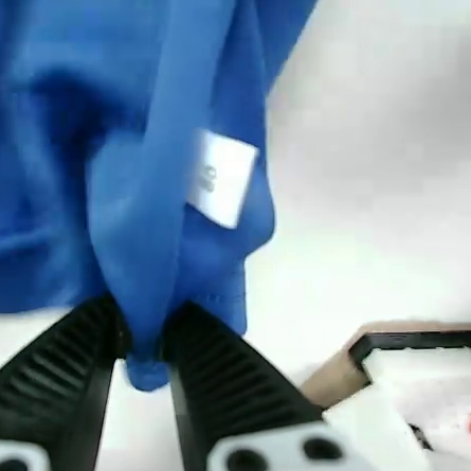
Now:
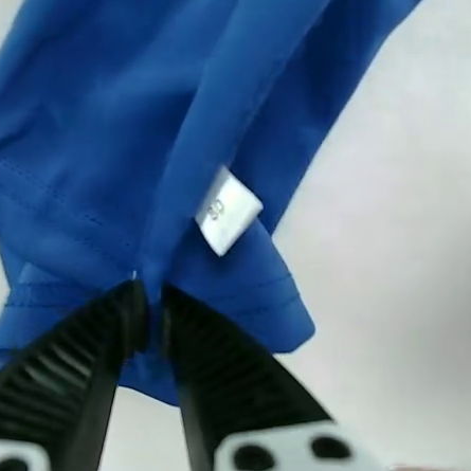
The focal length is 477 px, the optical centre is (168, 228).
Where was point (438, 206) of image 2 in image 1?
[369, 71]
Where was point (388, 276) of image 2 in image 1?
[331, 145]
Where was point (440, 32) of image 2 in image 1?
out of view
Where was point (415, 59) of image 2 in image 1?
out of view
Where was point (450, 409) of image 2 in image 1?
[401, 262]
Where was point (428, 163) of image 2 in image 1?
[355, 29]
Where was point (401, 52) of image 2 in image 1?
out of view
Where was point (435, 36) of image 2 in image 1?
out of view
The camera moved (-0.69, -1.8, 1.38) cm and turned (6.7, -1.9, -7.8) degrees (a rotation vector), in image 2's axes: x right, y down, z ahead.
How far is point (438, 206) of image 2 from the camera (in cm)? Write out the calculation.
Same point in image 1: (369, 71)
Lens distortion: small
Without the rotation = (369, 71) rotated by (-6.7, 1.9, 7.8) degrees = (398, 158)
Parallax in y = 158 − 206 = -48 px
Pixels from centre = 158 − 228 = -70 px
Depth = (focal length × move down − pixels from centre × move ahead) ÷ parallax = (477 × (-1.8) − (-70) × 1.38) ÷ (-48) = (-858.6 − (-96.6)) ÷ (-48) = -762 ÷ (-48) = 15.9 cm
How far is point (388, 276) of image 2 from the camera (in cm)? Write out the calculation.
Same point in image 1: (331, 145)
Lens distortion: small
Without the rotation = (331, 145) rotated by (-6.7, 1.9, 7.8) degrees = (353, 225)
Parallax in y = 225 − 276 = -51 px
Pixels from centre = 225 − 228 = -3 px
Depth = (focal length × move down − pixels from centre × move ahead) ÷ parallax = (477 × (-1.8) − (-3) × 1.38) ÷ (-51) = (-858.6 − (-4.14)) ÷ (-51) = -854.46 ÷ (-51) = 16.8 cm
